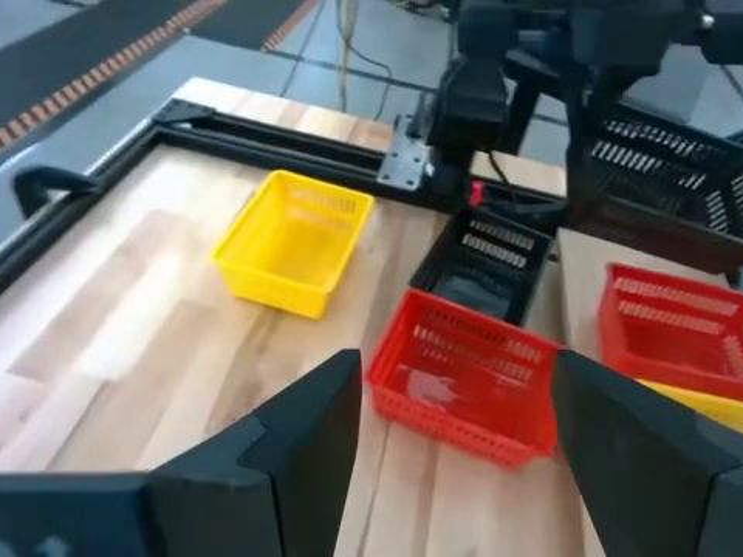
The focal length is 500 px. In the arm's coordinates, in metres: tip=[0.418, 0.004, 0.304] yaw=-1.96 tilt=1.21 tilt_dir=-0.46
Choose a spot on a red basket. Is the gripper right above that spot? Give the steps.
Red basket: at (462, 369)
Spot straight below the gripper: below the picture
Gap right in the picture: about 0.089 m
Gap up in the picture: about 0.236 m
Picture right, in the arm's axes = (cos(yaw), sin(yaw)) = (cos(-1.96), sin(-1.96)) = (-0.379, -0.925)
Picture up, in the arm's axes = (-sin(yaw), cos(yaw)) = (0.925, -0.379)
Move = gap right * picture right + gap up * picture up = 0.089 * (-0.379, -0.925) + 0.236 * (0.925, -0.379) = (0.185, -0.172) m
Target = tip + move = (0.418, 0.004) + (0.185, -0.172) = (0.603, -0.168) m
Distance to move = sqrt(0.185^2 + (-0.172)^2) = 0.253 m
Lined up (within 0.02 m)? 0.253 >= 0.02, so no
